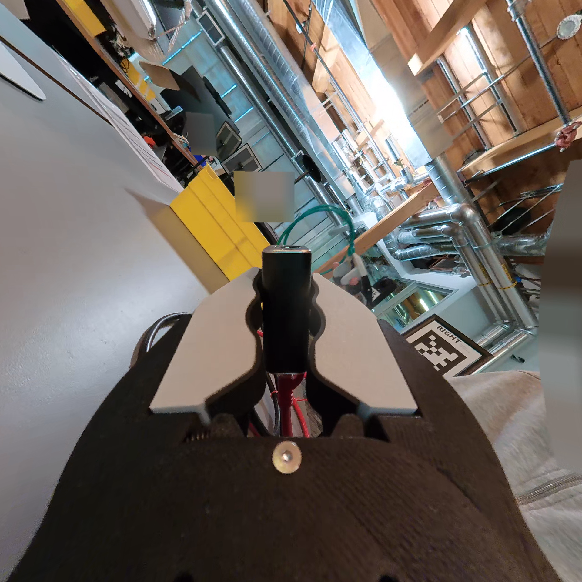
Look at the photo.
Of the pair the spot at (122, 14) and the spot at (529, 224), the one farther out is the spot at (529, 224).
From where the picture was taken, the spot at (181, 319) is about 9 cm away.
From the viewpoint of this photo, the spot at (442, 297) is 386 cm away.
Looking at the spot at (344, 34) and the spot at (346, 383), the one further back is the spot at (344, 34).
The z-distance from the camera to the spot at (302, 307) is 11 cm.
